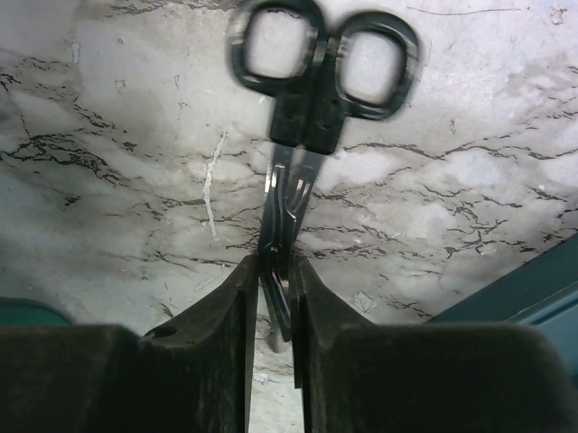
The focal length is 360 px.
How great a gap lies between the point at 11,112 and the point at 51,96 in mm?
18

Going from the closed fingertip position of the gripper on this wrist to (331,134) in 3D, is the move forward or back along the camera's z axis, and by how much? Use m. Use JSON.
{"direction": "back", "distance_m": 0.024}

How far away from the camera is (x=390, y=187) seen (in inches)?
5.35

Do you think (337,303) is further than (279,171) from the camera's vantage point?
No

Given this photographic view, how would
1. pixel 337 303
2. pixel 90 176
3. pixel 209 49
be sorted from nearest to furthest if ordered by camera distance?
pixel 337 303, pixel 209 49, pixel 90 176

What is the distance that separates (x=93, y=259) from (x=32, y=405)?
14.0cm

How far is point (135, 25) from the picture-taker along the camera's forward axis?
11.6 cm

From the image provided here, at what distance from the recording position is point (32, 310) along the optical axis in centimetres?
16.1

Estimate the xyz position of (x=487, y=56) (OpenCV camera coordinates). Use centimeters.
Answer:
(6.5, -5.4, 11.6)

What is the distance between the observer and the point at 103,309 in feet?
0.543

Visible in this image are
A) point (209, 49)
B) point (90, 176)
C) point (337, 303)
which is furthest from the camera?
point (90, 176)

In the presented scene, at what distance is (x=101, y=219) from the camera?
146 millimetres

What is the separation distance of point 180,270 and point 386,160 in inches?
3.83

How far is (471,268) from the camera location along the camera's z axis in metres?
0.150

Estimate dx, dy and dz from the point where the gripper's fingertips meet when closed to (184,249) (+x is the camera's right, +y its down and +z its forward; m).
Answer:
(-0.038, -0.005, 0.001)

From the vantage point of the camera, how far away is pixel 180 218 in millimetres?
145

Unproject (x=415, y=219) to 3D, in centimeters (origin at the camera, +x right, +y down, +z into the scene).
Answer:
(5.0, 0.1, 14.1)

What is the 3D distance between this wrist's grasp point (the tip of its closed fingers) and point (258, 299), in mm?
20

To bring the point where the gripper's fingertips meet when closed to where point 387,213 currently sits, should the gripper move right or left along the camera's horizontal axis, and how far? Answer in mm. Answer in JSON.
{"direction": "right", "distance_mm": 45}

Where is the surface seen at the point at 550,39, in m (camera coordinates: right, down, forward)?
(0.084, -0.058, 0.114)

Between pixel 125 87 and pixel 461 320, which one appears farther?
pixel 461 320

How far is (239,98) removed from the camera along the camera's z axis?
4.90 inches

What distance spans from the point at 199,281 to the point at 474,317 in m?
0.117

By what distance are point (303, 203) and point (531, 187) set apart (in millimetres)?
87

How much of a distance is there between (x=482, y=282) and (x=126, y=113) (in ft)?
0.521

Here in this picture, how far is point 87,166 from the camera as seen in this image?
0.137 m
